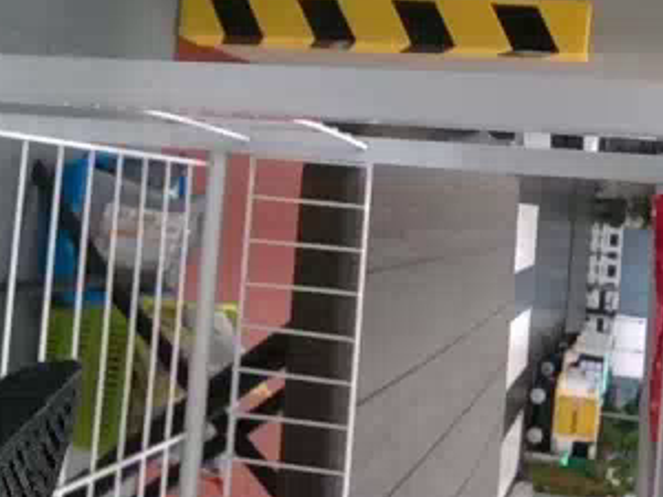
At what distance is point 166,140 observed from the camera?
0.554 meters

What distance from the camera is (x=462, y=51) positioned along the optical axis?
153.3cm

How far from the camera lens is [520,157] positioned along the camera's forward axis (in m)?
0.493

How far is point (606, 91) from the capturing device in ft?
0.754

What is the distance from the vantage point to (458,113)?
0.796 feet

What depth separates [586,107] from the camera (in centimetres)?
23.1

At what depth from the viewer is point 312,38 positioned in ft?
5.242

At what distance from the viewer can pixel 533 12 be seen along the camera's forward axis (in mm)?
1460

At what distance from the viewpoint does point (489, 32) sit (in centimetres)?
148.7
